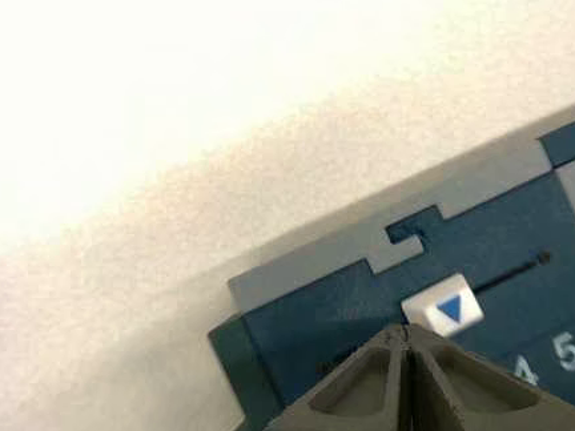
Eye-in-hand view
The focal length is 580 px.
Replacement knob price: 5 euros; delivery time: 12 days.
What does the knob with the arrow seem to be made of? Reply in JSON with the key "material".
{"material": "plastic"}
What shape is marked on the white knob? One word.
Triangle
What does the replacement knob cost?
The replacement knob costs 5 euros.
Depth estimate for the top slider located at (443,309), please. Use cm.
15.3 centimetres
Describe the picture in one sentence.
A tilted close-up shows part of a dark blue and grey panel with a white slider knob and printed numbers on a pale surface, with dark gripper fingers at the bottom edge.
